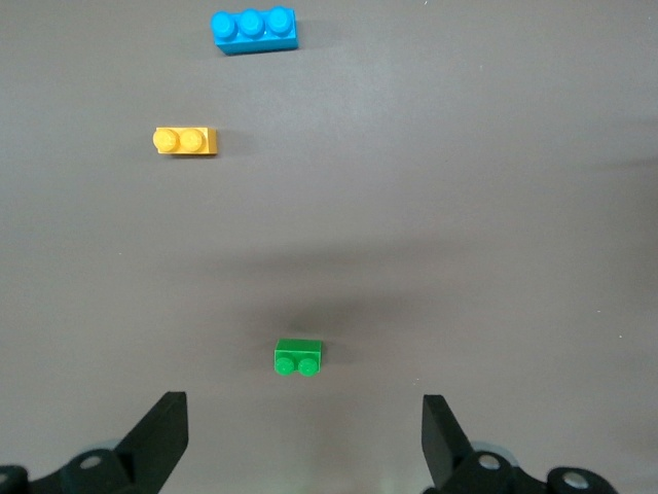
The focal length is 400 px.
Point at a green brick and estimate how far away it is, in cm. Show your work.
Location: (297, 356)
Opposite edges: (273, 357), (321, 357)
Size in the image = 321 − 273 = 48 px
True size ≈ 6.3 cm
Distance = focal length × true size / size in the image = 400 × 6.3 / 48 = 52.5 cm
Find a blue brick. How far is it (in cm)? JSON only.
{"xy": [253, 30], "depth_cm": 43.7}
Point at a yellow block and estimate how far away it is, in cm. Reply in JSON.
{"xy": [186, 141], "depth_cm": 46.9}
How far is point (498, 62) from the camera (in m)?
0.494
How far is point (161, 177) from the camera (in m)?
0.525
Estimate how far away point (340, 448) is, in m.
0.618
